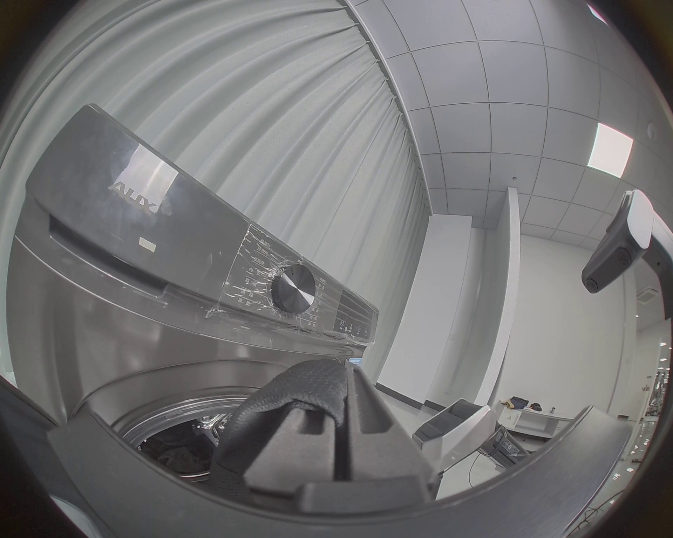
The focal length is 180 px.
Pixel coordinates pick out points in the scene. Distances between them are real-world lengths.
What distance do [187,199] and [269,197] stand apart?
26.11 inches

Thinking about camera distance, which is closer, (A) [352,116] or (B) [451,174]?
(A) [352,116]

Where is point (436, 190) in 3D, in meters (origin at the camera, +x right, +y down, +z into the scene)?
(1.525, -1.190, 2.424)

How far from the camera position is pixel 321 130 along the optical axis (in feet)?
2.806

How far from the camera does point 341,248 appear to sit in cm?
113.9

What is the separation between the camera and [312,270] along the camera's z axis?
10.07 inches

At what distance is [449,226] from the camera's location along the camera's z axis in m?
2.671

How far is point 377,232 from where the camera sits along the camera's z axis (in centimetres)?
148.2

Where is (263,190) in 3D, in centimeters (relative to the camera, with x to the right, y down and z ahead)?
(-30.3, -32.7, 69.1)

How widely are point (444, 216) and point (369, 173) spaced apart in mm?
2219

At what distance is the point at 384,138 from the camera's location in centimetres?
136.1

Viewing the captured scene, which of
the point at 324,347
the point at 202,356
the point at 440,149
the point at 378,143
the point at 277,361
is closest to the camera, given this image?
the point at 202,356

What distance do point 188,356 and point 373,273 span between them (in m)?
1.496

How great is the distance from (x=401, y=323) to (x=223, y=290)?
265.4 centimetres

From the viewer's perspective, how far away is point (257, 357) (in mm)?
199

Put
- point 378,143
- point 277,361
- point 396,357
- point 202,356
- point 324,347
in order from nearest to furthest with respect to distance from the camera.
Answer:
point 202,356 → point 277,361 → point 324,347 → point 378,143 → point 396,357

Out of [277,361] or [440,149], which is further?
[440,149]

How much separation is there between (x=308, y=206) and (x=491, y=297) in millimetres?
2756

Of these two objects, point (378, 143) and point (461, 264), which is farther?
point (461, 264)

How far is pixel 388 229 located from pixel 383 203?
0.265 meters

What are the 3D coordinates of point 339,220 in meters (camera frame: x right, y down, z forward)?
(0.018, -0.292, 1.076)

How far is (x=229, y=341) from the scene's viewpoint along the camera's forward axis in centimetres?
17.0

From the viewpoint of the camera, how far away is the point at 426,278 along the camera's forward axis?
255.0 cm
